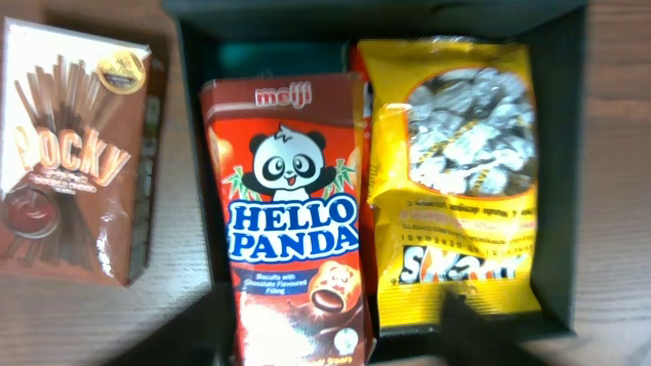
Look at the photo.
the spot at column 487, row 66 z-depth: 181 mm
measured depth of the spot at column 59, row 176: 196 mm
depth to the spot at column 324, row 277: 155 mm
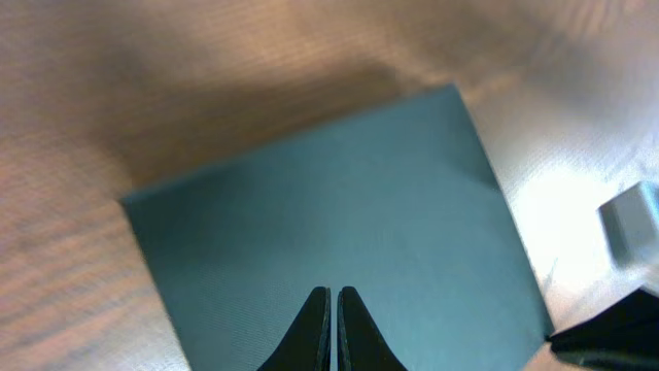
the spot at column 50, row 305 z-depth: 188 mm
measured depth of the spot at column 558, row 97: 399 mm
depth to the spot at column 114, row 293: 200 mm
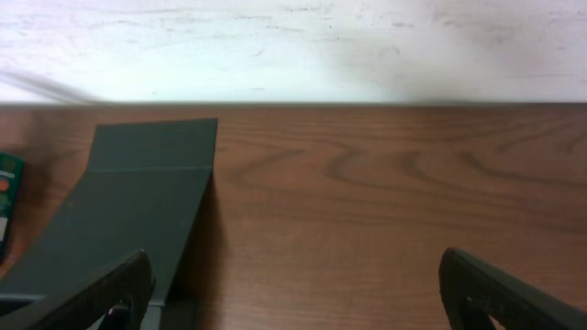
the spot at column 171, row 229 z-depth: 361 mm
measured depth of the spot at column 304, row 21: 305 mm
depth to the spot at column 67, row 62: 415 mm
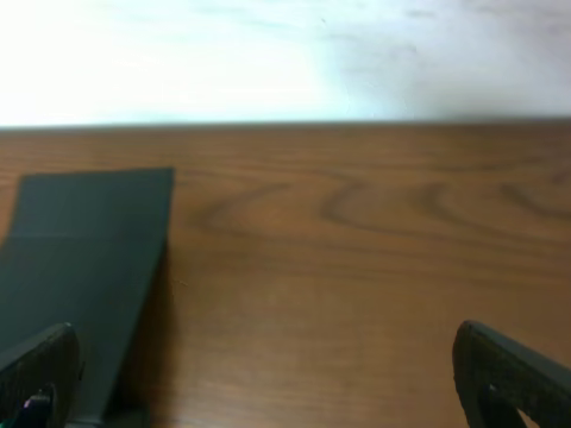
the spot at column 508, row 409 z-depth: 78 mm
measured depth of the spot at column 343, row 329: 354 mm
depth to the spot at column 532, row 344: 333 mm
